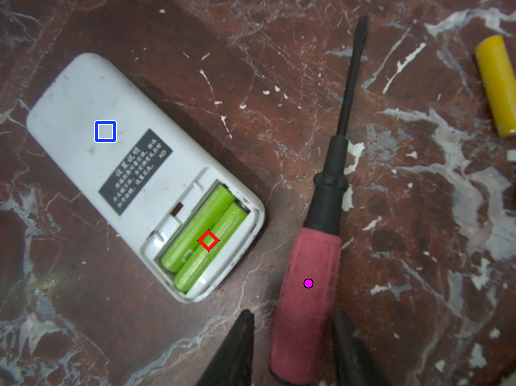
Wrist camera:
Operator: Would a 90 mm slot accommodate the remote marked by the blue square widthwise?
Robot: yes
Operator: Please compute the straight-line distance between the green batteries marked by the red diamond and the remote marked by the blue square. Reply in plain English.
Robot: 74 mm
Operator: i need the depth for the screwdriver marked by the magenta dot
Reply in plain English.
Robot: Close to 91 mm.
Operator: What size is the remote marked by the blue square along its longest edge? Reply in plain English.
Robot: around 133 mm
